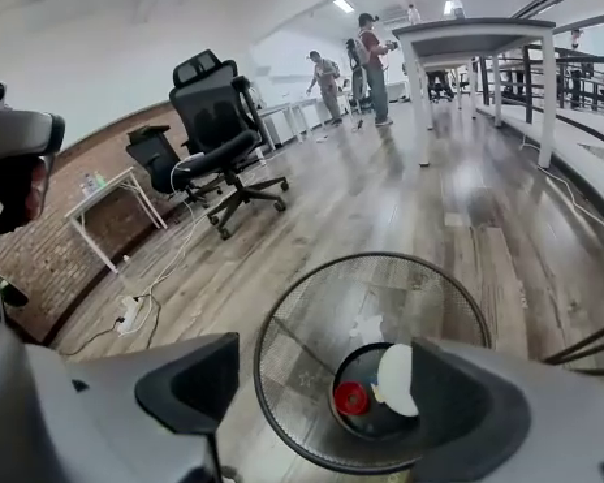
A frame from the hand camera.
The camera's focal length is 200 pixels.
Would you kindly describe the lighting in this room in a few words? Bright, with overhead lights
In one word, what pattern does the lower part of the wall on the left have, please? Brick
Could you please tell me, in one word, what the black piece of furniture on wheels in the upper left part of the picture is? Chair
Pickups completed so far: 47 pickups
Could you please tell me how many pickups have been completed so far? So far, 47 pickups have been completed.
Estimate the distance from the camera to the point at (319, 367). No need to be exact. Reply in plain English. Along the camera's viewing axis, the point at (319, 367) is 40 centimetres out.
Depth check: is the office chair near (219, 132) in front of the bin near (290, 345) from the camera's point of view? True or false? False
